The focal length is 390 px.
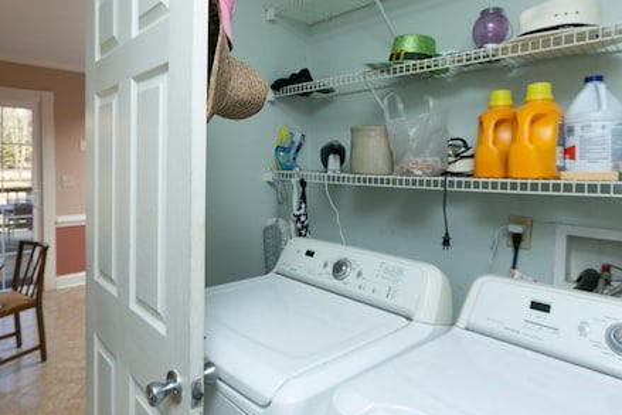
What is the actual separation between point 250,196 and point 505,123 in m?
1.07

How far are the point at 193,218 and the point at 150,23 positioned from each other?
1.64 ft

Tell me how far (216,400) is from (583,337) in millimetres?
836

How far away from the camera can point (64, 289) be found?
405cm

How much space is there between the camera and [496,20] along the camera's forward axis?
4.26ft

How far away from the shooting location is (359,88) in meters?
1.78

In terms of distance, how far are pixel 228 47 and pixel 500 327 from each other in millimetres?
997

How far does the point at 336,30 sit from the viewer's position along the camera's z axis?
1875 mm

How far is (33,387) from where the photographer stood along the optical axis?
7.55 feet

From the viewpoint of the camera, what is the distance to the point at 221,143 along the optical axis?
5.52ft

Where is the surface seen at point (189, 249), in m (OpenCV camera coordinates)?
(-0.24, 0.08, 0.74)

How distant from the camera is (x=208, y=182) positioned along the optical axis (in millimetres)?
1659

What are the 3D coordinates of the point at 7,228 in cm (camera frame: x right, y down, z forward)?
(-328, 23, 384)

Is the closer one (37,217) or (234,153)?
(234,153)

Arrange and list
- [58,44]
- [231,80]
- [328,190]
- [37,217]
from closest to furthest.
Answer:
[231,80], [328,190], [58,44], [37,217]

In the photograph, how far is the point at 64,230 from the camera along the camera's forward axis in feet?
13.4

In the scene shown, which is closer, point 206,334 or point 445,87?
point 206,334

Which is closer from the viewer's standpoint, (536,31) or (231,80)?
(231,80)

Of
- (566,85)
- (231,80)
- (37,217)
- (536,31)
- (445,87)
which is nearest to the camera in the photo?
(231,80)

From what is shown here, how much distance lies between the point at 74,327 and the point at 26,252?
124 cm

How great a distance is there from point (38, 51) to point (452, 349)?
432 cm

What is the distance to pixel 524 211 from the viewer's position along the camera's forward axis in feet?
4.71

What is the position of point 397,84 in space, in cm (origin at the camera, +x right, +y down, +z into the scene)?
(35, -53, 168)
